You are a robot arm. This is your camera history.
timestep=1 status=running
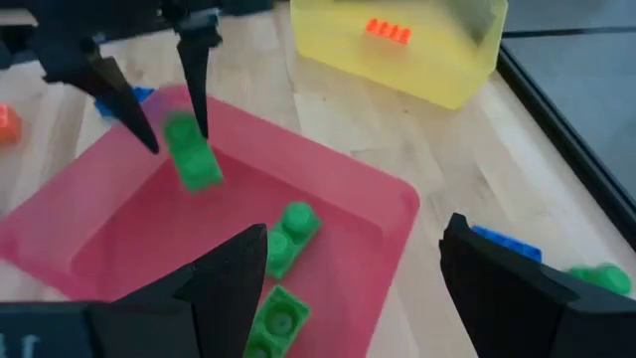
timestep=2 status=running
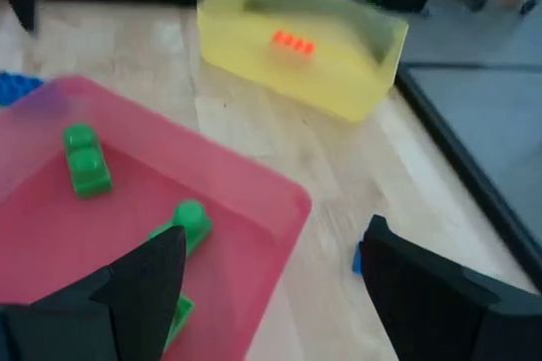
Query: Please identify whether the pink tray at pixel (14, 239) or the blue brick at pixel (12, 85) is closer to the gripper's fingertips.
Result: pink tray
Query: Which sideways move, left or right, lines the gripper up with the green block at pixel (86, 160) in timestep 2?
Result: left
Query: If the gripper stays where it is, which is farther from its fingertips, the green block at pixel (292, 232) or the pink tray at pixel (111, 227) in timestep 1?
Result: pink tray
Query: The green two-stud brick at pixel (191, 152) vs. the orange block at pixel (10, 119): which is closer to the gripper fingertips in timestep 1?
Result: green two-stud brick
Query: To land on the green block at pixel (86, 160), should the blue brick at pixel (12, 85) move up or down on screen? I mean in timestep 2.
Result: down
